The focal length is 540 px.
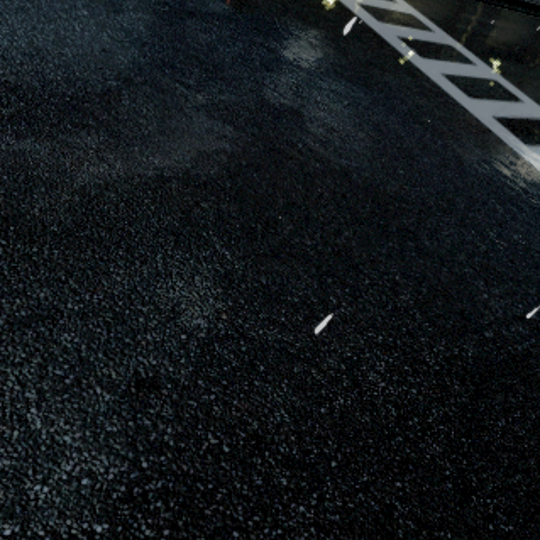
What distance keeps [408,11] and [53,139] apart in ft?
34.9

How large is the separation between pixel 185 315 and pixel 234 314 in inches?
14.7

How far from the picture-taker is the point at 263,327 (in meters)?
4.02

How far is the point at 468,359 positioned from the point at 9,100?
4.60 m

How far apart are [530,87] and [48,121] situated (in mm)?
10648

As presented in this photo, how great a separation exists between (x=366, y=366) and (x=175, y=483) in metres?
1.72

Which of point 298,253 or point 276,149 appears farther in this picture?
point 276,149

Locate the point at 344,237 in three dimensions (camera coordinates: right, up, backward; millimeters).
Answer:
(726, 314, -5186)

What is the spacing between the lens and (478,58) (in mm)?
11783

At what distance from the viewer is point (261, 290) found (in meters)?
4.29

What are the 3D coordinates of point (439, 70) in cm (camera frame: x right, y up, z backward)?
(324, 381, -1011)

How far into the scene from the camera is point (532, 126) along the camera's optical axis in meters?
9.75

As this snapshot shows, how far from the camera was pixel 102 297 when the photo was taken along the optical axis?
3.72m

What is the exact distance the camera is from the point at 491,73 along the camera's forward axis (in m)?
11.3

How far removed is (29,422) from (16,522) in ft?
1.69

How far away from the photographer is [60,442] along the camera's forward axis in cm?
296

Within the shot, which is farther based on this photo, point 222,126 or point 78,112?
point 222,126

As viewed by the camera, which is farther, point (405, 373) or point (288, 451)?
point (405, 373)

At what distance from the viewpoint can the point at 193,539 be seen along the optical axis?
9.33 ft

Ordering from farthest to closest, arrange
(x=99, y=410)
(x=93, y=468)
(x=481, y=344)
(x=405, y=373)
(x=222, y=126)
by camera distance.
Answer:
(x=222, y=126) > (x=481, y=344) > (x=405, y=373) > (x=99, y=410) > (x=93, y=468)

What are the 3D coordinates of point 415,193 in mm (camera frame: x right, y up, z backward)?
(1729, 904, -6316)

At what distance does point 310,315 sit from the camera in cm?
428

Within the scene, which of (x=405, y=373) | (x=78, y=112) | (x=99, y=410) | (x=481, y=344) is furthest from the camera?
(x=78, y=112)
